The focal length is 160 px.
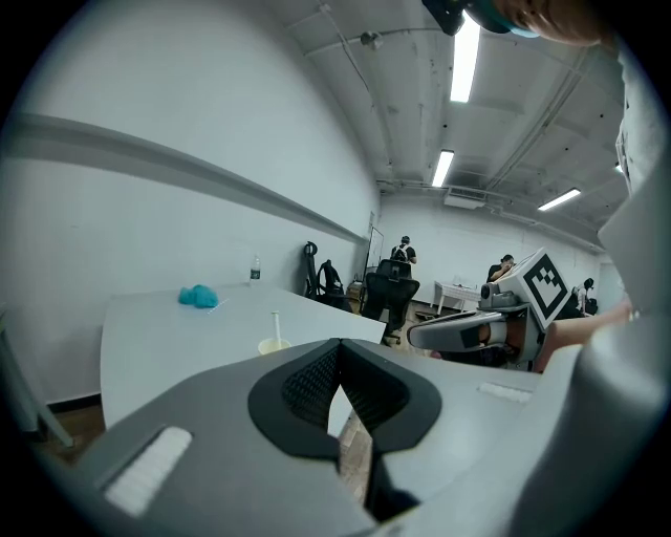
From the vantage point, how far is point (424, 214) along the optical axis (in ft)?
13.212

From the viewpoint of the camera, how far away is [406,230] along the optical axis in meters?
4.230

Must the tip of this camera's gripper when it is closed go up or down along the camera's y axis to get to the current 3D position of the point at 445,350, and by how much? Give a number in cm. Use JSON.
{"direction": "down", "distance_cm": 3.6}

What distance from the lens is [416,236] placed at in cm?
411.2

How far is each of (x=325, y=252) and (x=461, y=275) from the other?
3.764 metres

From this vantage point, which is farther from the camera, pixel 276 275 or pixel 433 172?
pixel 433 172

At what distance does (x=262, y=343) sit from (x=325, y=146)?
6.724ft

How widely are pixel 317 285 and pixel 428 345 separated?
64.82 inches

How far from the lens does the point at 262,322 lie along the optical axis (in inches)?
23.39

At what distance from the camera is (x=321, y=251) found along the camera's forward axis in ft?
7.474

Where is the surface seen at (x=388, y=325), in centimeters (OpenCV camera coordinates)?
(54.8, 63.4, 159.0)

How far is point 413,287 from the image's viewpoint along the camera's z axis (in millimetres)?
1391

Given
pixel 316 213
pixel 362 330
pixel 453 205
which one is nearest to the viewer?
pixel 362 330

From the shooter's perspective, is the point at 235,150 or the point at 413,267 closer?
the point at 235,150

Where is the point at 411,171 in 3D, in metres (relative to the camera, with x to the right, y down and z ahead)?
(1.744, -2.234, 3.190)

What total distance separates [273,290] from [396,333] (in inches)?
78.49

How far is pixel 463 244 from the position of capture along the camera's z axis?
3.607 metres

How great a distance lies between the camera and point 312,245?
183.1 cm

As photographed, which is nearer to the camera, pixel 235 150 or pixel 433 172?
pixel 235 150

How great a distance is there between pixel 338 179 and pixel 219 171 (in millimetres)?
1591

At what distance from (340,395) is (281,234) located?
145.0 centimetres

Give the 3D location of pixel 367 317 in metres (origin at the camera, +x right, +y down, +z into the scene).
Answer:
(0.337, 0.565, 1.694)

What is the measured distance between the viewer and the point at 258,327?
1.811ft

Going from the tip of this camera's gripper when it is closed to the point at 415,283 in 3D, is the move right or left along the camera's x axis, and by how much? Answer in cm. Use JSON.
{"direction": "right", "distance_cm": 71.9}

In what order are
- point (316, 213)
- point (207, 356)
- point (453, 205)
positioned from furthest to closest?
1. point (453, 205)
2. point (316, 213)
3. point (207, 356)

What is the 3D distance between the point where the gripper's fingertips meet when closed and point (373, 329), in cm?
67.5

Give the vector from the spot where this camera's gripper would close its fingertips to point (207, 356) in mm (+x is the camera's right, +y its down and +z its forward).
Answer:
(-370, 196, 222)
